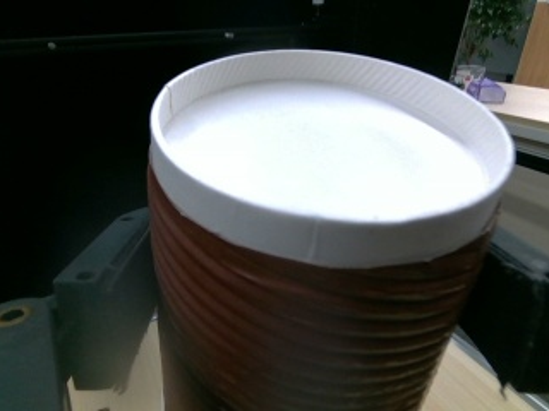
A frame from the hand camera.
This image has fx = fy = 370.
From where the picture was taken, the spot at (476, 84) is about 152 cm away.
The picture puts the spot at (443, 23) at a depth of 111 cm.
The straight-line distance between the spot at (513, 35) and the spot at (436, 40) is 332 cm.
